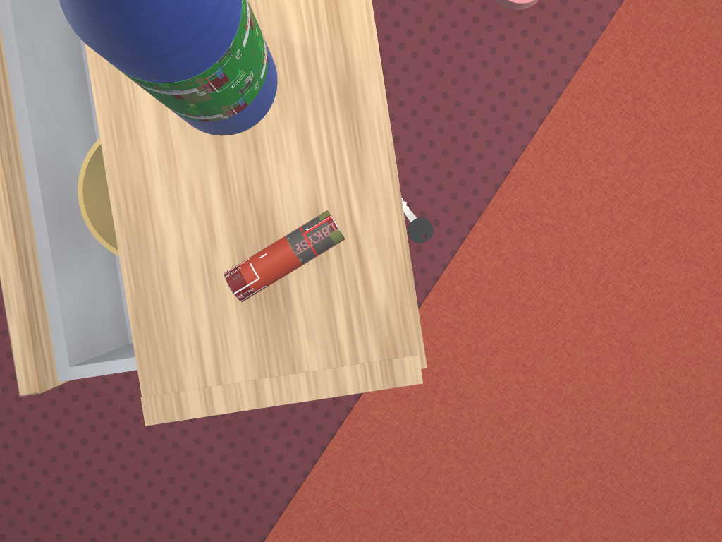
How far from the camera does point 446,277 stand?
59.72 inches

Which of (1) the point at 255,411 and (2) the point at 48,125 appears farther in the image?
(1) the point at 255,411

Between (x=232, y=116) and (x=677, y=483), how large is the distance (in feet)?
5.002

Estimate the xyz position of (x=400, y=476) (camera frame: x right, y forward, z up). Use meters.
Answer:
(0.089, 1.527, -0.456)

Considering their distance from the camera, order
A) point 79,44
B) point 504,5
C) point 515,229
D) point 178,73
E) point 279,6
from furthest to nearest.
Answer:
point 515,229, point 504,5, point 79,44, point 279,6, point 178,73

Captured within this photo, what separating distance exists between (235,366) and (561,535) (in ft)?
4.508

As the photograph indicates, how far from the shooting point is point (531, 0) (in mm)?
684

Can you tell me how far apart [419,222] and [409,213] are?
14mm

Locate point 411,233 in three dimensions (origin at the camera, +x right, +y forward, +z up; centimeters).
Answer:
(5.2, 70.5, 3.8)

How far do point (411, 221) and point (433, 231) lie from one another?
2.4 cm

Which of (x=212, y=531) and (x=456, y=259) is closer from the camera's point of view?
(x=212, y=531)

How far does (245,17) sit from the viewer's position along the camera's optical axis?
10.49 inches

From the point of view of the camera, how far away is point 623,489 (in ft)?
5.021

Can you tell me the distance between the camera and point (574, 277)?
4.981 ft

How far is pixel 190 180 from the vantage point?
37.5 cm

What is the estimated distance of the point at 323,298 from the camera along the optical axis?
0.377 meters

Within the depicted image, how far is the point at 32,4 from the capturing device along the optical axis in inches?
17.68
